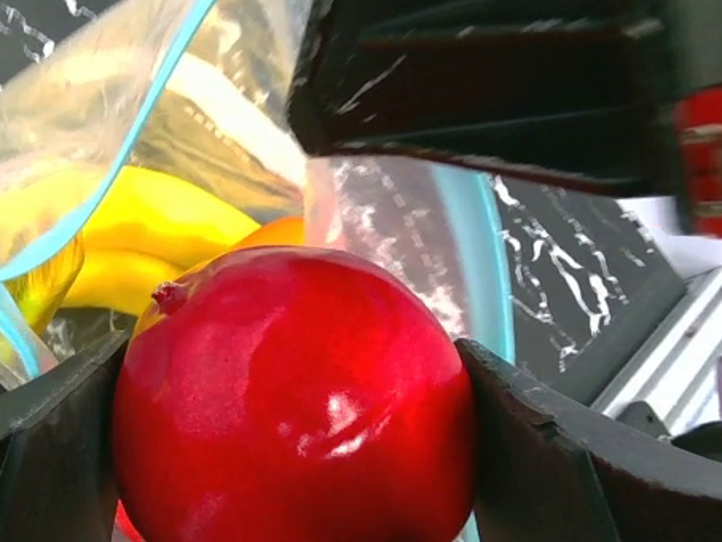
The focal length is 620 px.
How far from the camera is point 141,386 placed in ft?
0.348

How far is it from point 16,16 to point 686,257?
1.980ft

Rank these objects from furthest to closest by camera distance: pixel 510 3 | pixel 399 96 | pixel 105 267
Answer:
pixel 105 267 > pixel 399 96 > pixel 510 3

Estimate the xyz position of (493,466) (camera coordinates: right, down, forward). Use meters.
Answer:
(0.025, 0.037, 0.120)

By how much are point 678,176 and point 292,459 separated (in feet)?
0.214

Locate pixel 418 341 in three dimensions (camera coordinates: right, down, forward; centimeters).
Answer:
(1.0, 1.3, 11.2)

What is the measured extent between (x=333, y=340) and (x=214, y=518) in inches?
1.34

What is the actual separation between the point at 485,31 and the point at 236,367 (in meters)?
0.065

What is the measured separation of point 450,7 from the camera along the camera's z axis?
0.100 metres

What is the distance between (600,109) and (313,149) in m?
0.061

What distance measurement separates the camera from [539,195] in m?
0.535

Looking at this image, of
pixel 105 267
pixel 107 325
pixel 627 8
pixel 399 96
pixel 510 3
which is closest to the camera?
pixel 627 8

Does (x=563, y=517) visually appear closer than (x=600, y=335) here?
Yes

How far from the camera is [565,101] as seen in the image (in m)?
0.099

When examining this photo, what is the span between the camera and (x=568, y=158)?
9.9 centimetres

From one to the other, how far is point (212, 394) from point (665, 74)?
0.075m

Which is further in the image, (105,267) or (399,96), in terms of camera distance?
(105,267)

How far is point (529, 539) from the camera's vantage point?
10.1 centimetres

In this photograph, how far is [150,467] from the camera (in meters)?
0.100

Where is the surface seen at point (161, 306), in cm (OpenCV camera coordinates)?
(-3.8, 0.7, 11.5)

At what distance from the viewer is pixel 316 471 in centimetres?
9.6

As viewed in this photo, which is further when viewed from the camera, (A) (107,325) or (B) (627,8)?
(A) (107,325)

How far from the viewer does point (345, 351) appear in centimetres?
10.2
